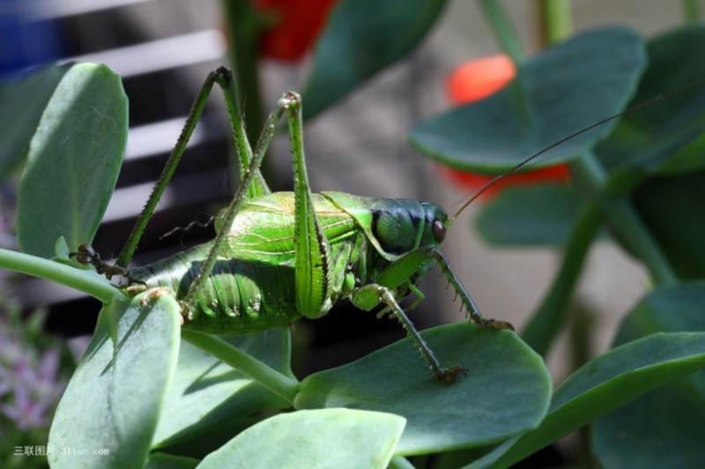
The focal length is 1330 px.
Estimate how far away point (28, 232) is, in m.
0.139
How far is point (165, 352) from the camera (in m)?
0.116
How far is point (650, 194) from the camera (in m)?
0.187
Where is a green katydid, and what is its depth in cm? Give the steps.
Pixel: (300, 243)
Edges: (80, 248), (688, 85)
Apparent size = √((688 − 80)² + (248 − 85)²) = 629 px
Actual size ≈ 7.6 cm
Depth = focal length × actual size ÷ apparent size = 1330 × 7.6 ÷ 629 = 16.1 cm
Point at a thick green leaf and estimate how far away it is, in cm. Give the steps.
Pixel: (435, 402)
Edges: (300, 393), (550, 386)
Apparent size = √((550 − 300)² + (393 − 386)²) = 250 px
Actual size ≈ 2.3 cm
Depth = focal length × actual size ÷ apparent size = 1330 × 2.3 ÷ 250 = 12.2 cm
